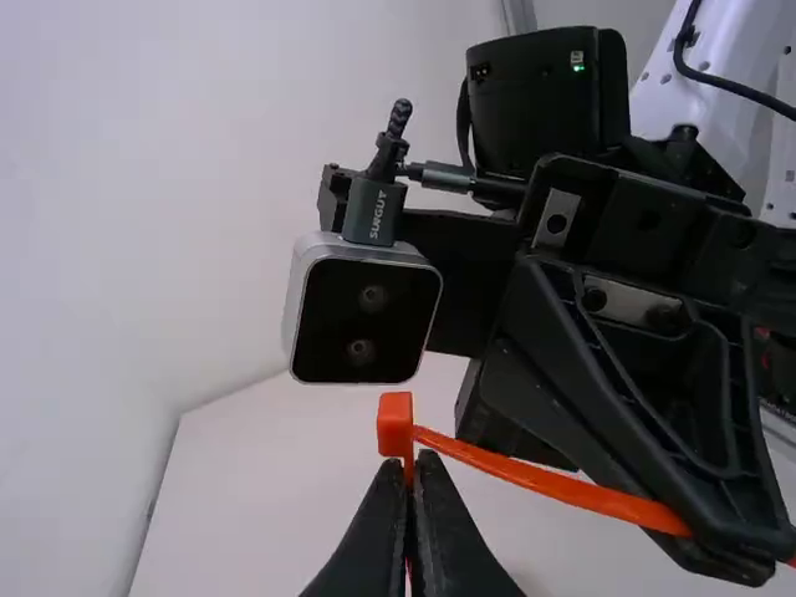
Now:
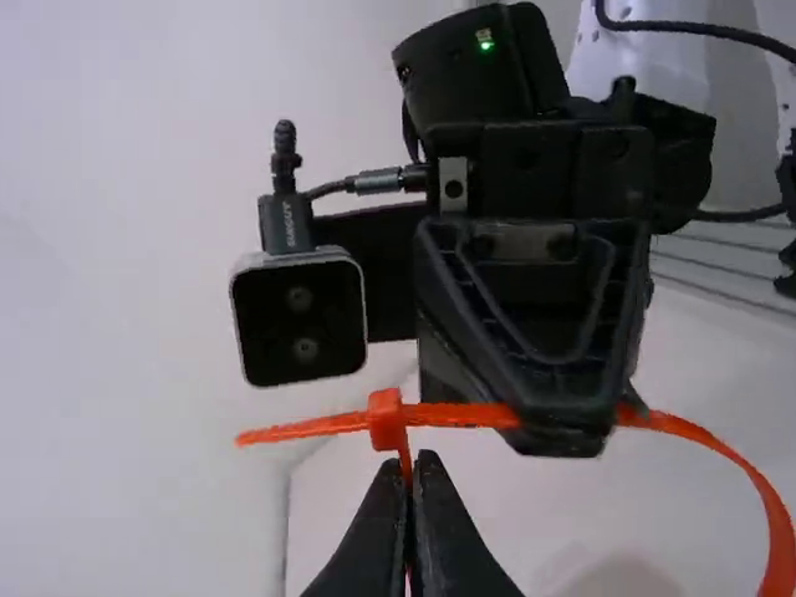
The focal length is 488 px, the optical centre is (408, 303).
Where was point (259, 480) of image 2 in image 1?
[147, 415]
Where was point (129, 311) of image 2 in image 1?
[52, 197]
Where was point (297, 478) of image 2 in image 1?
[188, 422]
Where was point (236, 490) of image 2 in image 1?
[121, 419]
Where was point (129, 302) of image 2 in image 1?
[55, 188]
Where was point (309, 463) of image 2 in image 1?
[204, 410]
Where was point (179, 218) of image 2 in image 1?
[141, 116]
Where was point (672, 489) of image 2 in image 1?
[565, 516]
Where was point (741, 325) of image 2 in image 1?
hidden
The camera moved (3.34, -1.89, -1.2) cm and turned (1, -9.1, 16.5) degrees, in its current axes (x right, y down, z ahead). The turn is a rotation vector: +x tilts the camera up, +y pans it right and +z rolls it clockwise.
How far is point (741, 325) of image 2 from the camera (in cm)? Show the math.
Match in image 1: hidden, so can't triangulate
Estimated depth ≈ 53.2 cm
